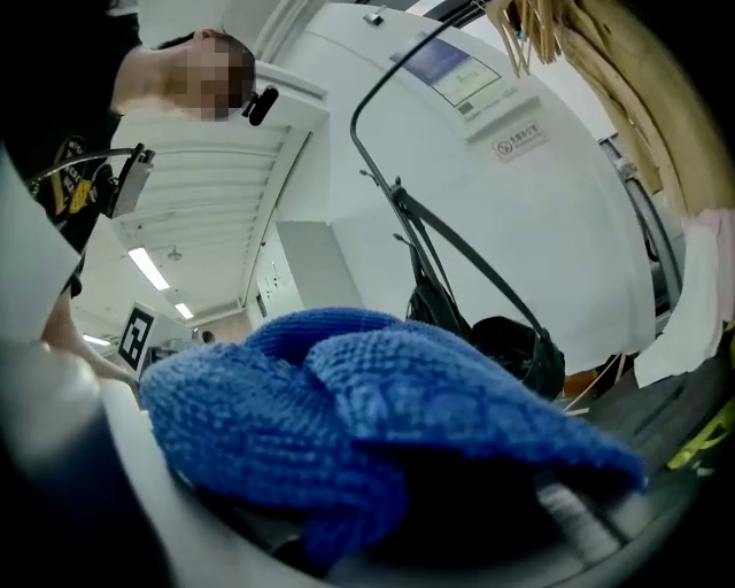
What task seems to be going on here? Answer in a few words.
Handling a knitted item

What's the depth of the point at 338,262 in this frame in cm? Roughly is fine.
Around 126 centimetres.

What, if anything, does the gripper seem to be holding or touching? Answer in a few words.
Blue knitted fabric

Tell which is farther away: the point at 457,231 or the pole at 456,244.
The point at 457,231, I'd say.

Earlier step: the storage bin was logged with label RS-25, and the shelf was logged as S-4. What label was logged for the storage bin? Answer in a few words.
RS-25

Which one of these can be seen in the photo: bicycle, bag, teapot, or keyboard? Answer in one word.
Bag

